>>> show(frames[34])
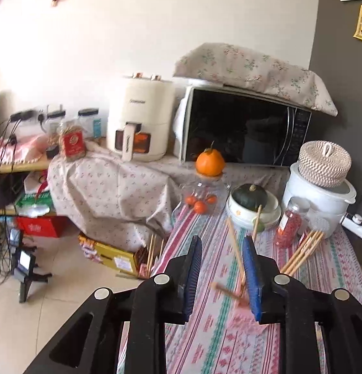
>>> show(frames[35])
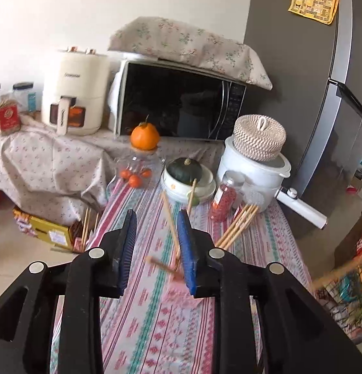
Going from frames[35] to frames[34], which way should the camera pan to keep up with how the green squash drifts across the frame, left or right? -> right
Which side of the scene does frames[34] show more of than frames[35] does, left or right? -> left
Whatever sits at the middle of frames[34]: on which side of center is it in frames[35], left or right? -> left
